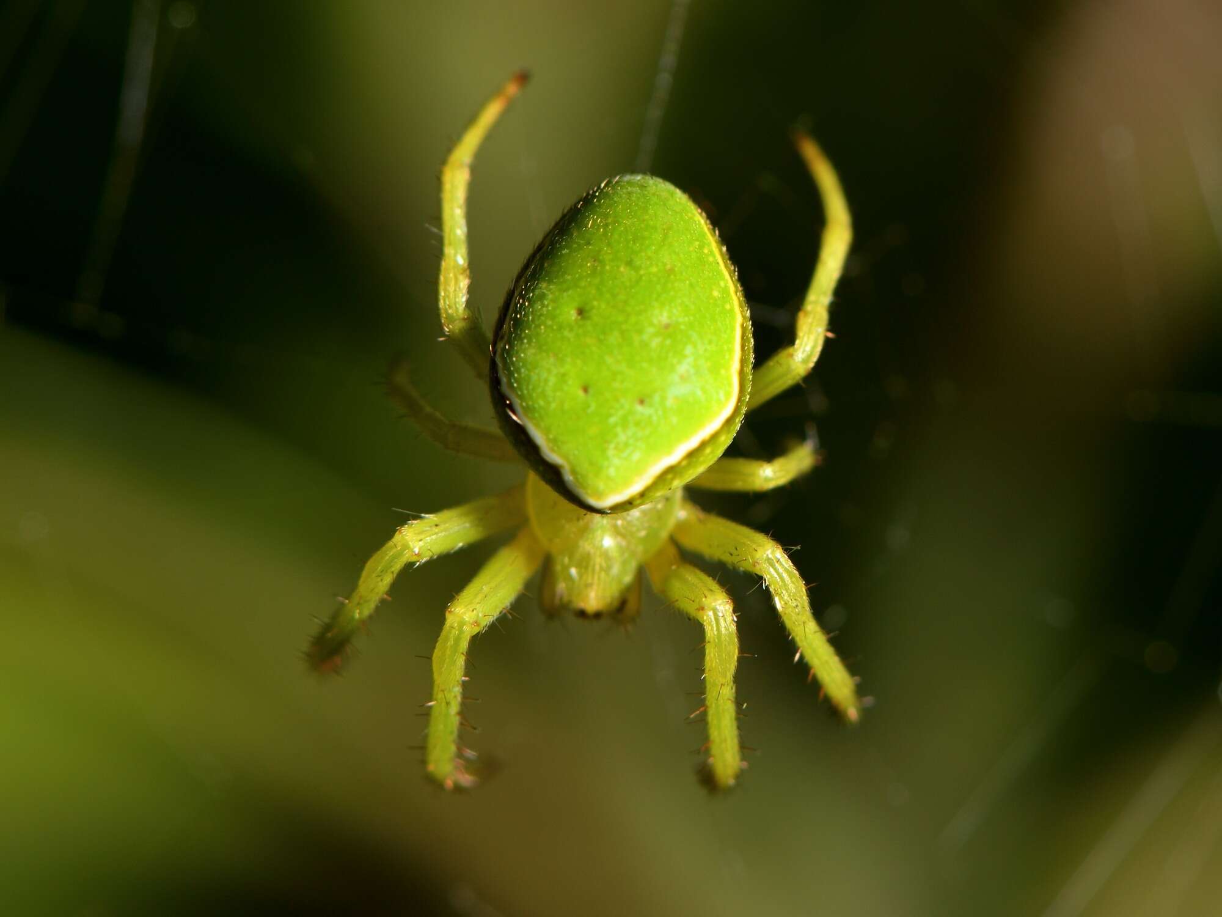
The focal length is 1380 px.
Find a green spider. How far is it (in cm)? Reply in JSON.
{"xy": [610, 435], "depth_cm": 2.3}
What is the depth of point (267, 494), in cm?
3.3
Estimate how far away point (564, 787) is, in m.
0.03
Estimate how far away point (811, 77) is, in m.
0.04
